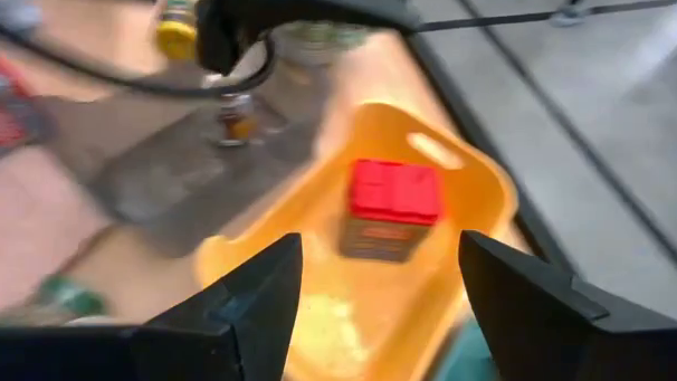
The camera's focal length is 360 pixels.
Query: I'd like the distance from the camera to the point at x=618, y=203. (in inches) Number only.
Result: 59.2
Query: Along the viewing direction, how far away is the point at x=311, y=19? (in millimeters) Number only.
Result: 164
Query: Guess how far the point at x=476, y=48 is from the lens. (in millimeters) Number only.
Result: 1975
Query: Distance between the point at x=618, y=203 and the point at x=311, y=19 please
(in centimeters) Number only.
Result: 180.8
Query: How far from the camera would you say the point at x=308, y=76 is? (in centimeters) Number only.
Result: 41.4
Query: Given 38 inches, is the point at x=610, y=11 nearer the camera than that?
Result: No.
